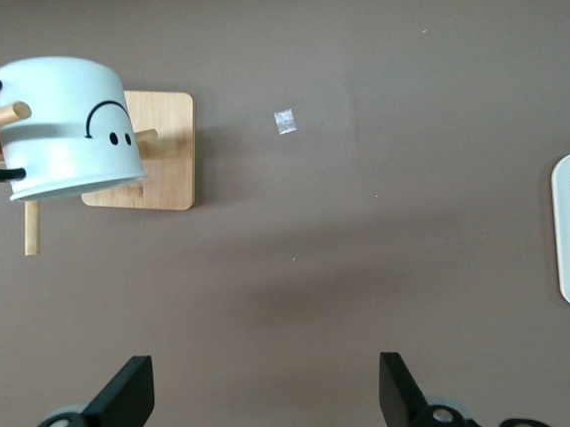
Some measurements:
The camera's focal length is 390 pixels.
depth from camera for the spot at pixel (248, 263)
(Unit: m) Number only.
0.558
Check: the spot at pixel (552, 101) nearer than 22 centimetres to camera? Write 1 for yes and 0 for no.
0
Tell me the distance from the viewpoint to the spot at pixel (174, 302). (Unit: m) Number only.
0.573
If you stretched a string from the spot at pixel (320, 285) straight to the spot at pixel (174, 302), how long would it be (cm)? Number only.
21.8
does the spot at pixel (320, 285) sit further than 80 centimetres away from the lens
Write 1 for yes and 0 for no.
0
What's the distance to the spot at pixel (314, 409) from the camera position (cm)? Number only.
58.0
